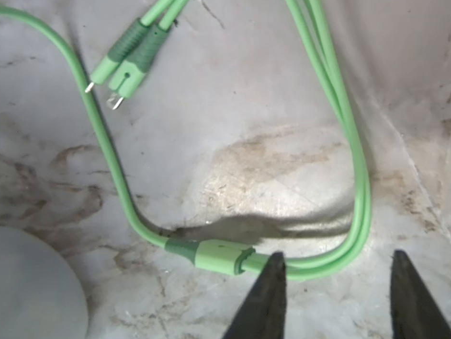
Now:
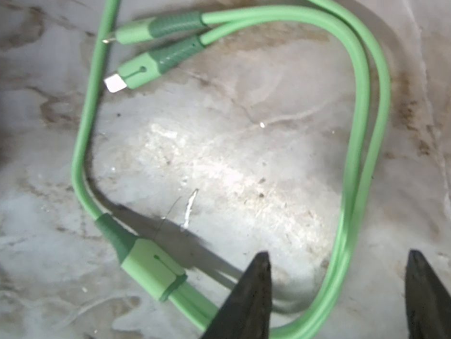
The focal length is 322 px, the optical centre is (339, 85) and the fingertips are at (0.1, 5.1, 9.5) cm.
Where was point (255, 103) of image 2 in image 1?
[283, 219]
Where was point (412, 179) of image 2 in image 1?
[426, 251]
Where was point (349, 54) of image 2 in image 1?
[348, 166]
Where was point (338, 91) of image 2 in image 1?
[348, 197]
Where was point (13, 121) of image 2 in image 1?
[95, 273]
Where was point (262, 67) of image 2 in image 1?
[280, 191]
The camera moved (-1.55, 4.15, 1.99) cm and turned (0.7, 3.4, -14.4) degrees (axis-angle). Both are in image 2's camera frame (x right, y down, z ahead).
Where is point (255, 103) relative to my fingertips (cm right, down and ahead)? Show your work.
Match in image 1: (283, 219)
Lens distortion: small, but non-square pixels can throw off triangulation
Depth ≈ 11.8 cm
Right of the camera = (x - centre x) * depth / focal length = (255 - 339) * 11.8 / 322 = -3.1 cm
Down from the camera = (y - centre y) * depth / focal length = (103 - 85) * 11.8 / 322 = 0.7 cm
From the fingertips = (right, down, depth) - fingertips = (-3.1, 0.7, 11.8) - (0.1, 5.1, 9.5) = (-3.2, -4.4, 2.3) cm
Between the fingers? no
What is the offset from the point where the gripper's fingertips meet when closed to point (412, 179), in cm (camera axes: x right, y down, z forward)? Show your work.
Match in image 1: (426, 251)
Lens distortion: small
Corrected for the turn = (426, 251) rotated by (-0.7, -3.4, 14.4) degrees = (362, 268)
Disparity in y = 268 - 179 = 89 px
Pixels from centre = 268 - 85 = 183 px
Depth = (focal length * move down - pixels from centre * move ahead) / disparity = (322 * 4.15 - 183 * 1.99) / 89 = (1336.3 - 364.17) / 89 = 972.13 / 89 = 10.9 cm
Right of the camera ≈ 2.5 cm
Down from the camera ≈ 3.0 cm
From the fingertips = (right, down, depth) - fingertips = (2.5, 3.0, 10.9) - (0.1, 5.1, 9.5) = (2.4, -2.1, 1.4) cm
Between the fingers? no
